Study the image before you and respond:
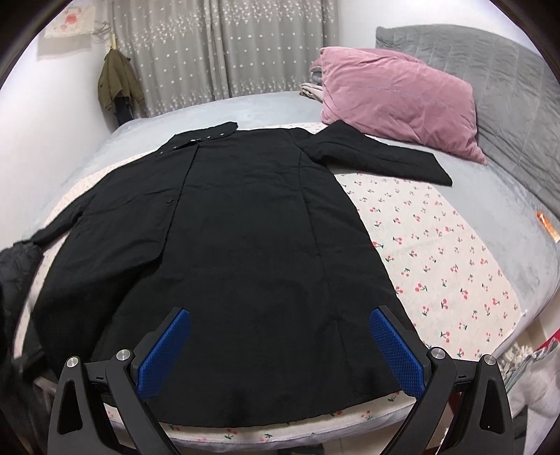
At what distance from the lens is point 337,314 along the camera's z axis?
0.212 metres

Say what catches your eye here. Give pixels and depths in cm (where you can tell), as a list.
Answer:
- long black coat (245, 228): 31.1 cm
- cherry-print sheet (438, 252): 26.1 cm
- pink pillow (396, 102): 56.6 cm
- black quilted garment (14, 266)
- grey headboard (490, 60)
- olive jacket (117, 84)

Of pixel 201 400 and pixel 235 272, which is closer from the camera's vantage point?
pixel 201 400

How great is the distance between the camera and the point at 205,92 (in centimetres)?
210.3

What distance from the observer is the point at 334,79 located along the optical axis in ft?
2.096

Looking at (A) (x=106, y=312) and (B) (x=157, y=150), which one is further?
(B) (x=157, y=150)

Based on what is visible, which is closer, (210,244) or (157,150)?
(210,244)

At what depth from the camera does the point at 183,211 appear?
1.136 ft

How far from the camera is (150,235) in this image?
0.991ft

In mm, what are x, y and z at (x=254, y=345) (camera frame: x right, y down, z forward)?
(-27, 100, 193)

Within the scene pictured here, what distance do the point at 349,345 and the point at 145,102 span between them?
3303 millimetres

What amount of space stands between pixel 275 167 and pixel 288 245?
0.216 m

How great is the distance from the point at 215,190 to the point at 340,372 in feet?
1.165

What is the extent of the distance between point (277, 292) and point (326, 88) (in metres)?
0.833

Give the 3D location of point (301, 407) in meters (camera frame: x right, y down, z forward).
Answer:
(0.017, 0.143, 0.148)

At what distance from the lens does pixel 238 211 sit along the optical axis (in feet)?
1.107

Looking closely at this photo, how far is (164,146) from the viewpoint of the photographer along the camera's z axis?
588 millimetres

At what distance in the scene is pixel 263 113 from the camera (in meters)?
0.834
